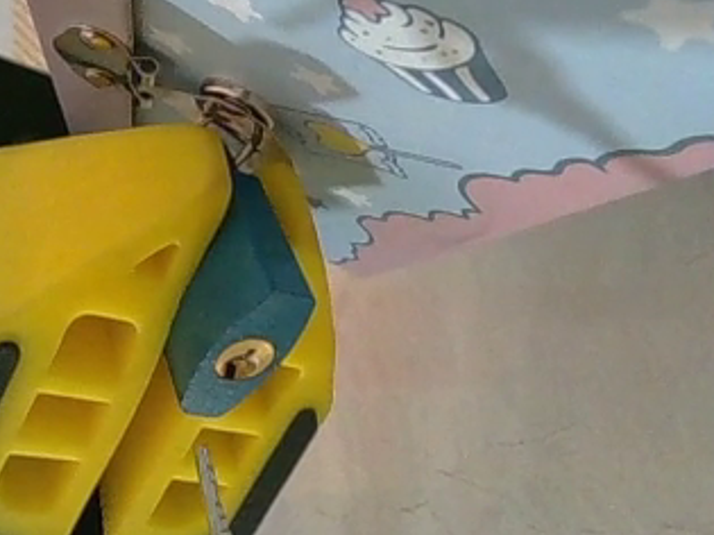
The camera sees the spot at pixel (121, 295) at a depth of 4.3 inches.
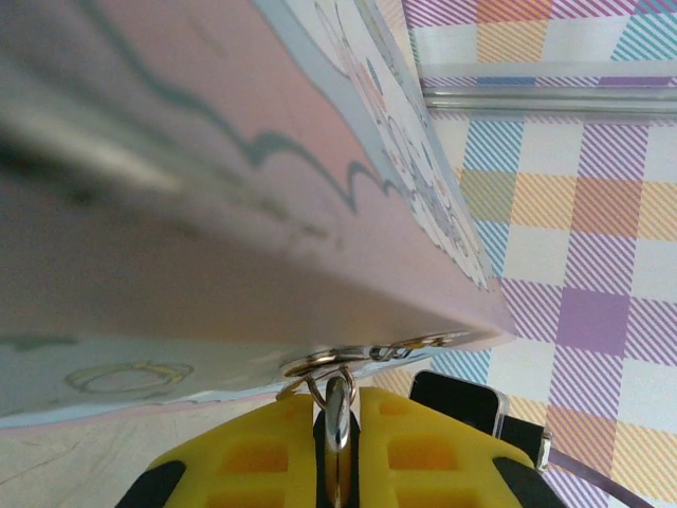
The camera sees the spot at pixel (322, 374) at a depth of 3.5 inches.
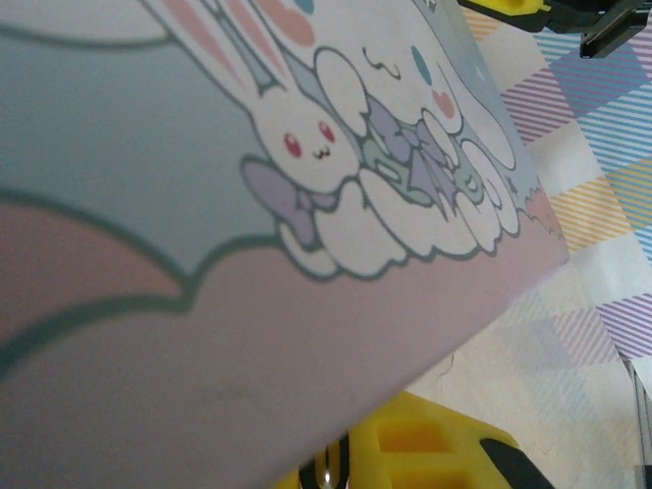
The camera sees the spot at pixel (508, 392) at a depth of 9.0 inches.
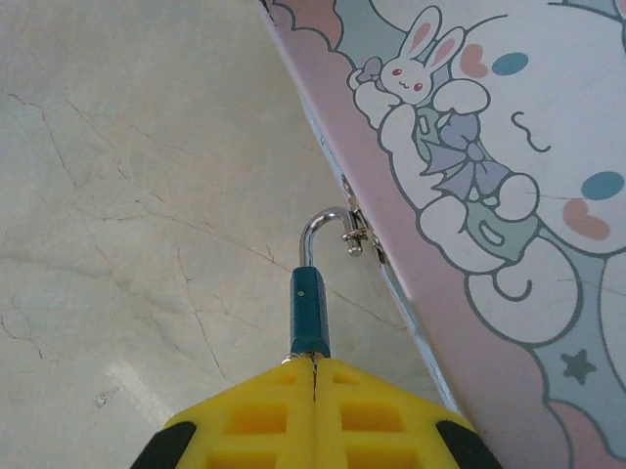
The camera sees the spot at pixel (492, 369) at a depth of 2.7 inches.
